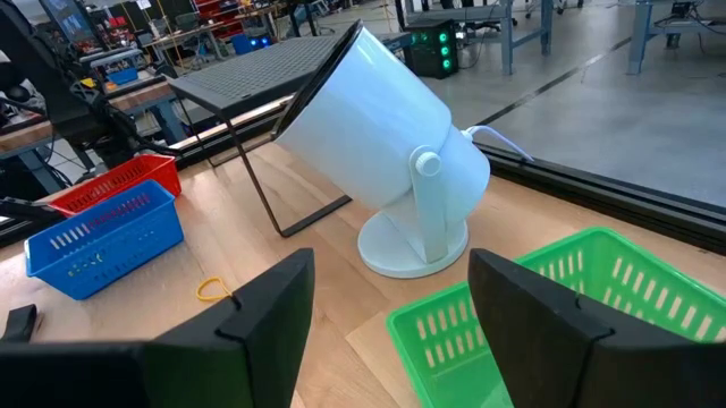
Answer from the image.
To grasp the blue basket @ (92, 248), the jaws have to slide left.
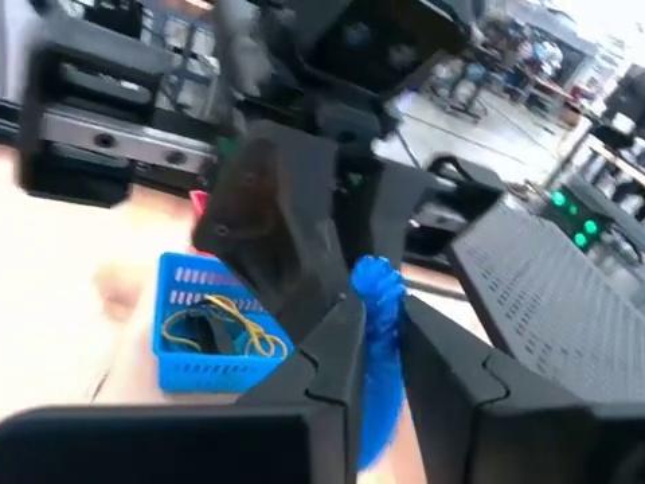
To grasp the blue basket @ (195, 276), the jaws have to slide left.
